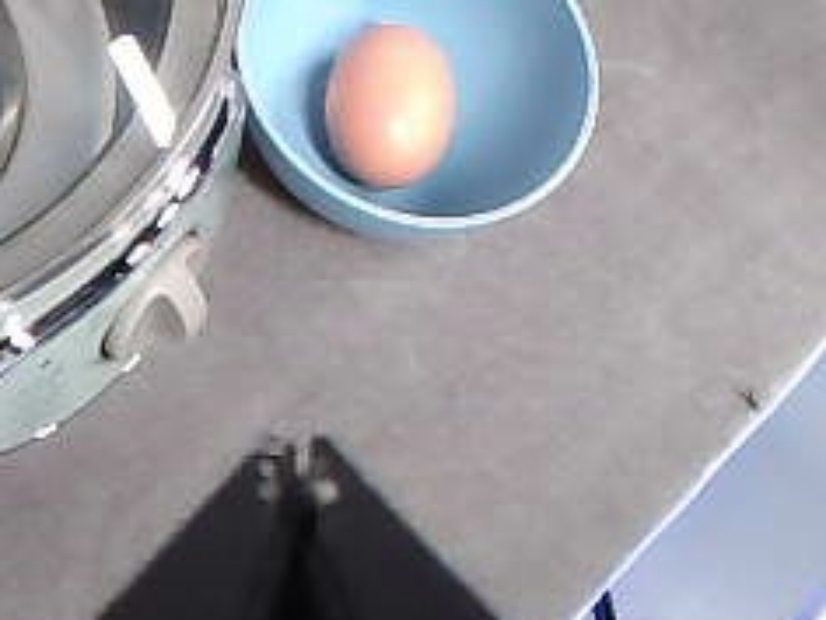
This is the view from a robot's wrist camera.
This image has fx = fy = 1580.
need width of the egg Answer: 0.042 metres
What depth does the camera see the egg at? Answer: 0.518 metres
